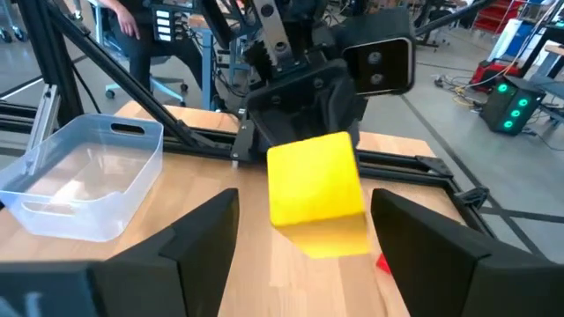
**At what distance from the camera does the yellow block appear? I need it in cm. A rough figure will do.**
About 10 cm

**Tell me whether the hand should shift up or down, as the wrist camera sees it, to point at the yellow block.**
Up

